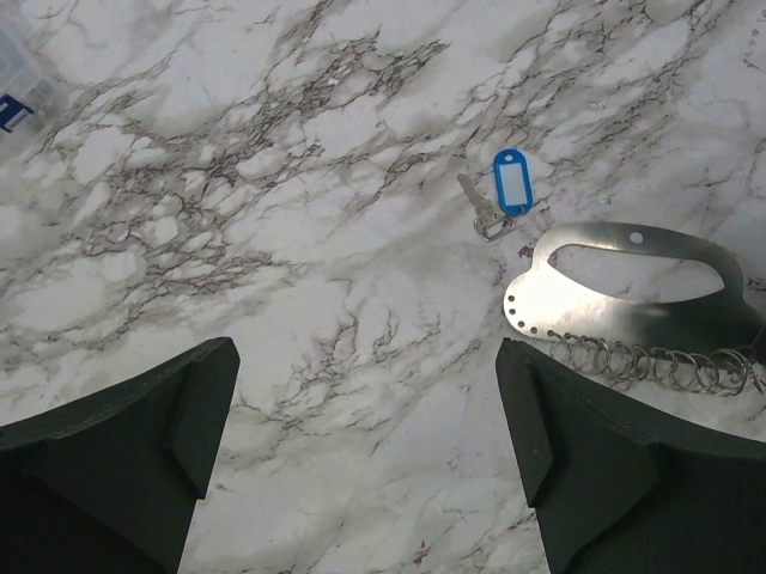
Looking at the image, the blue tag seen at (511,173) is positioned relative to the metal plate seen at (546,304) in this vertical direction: up.
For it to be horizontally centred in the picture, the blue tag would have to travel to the left.
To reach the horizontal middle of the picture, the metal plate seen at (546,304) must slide left.
